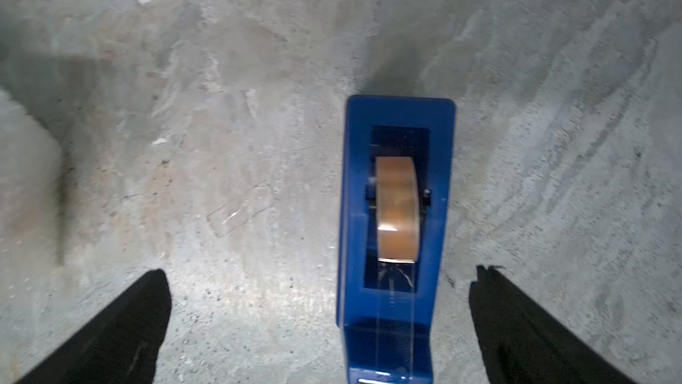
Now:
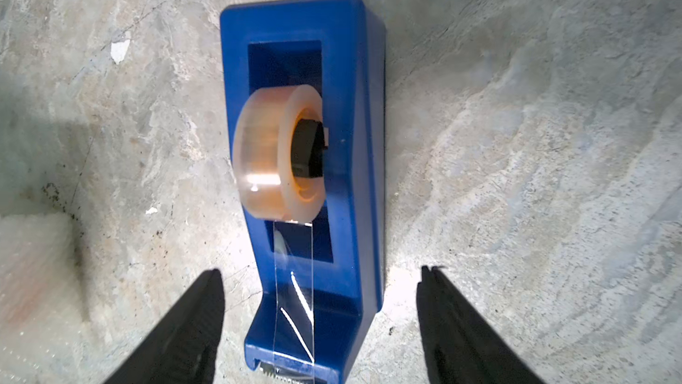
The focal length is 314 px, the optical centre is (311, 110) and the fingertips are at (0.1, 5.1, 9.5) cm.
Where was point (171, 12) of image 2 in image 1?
out of view
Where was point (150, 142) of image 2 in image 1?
[167, 77]
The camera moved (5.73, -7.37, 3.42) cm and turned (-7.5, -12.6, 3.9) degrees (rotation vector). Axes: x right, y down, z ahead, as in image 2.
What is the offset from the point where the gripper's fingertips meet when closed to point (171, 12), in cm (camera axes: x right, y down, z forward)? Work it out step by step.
Match in image 1: out of view, so can't triangulate
Depth by eye ≈ 21.2 cm
Right of the camera ≈ -9.5 cm
Down from the camera ≈ -6.2 cm
From the fingertips = (right, down, depth) - fingertips = (-9.5, -6.2, 21.2) - (0.1, 5.1, 9.5) = (-9.6, -11.3, 11.7) cm
Would closing now pinch that exact spot? no
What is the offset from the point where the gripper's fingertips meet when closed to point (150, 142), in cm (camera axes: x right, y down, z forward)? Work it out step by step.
Match in image 1: (167, 77)
Lens distortion: small
Corrected for the turn = (167, 77) rotated by (7.5, 12.6, -3.9) degrees = (239, 46)
Parallax in y = 46 - 142 = -96 px
Pixels from centre = 46 - 110 = -64 px
Depth = (focal length * move down - pixels from centre * move ahead) / parallax = (314 * (-7.37) - (-64) * 3.42) / (-96) = (-2314.18 - (-218.88)) / (-96) = -2095.3 / (-96) = 21.8 cm
Right of the camera = (x - centre x) * depth / focal length = (150 - 311) * 21.8 / 314 = -11.2 cm
Down from the camera = (y - centre y) * depth / focal length = (142 - 110) * 21.8 / 314 = 2.2 cm
From the fingertips = (right, down, depth) - fingertips = (-11.2, 2.2, 21.8) - (0.1, 5.1, 9.5) = (-11.3, -2.9, 12.3) cm
Would closing now pinch that exact spot? no
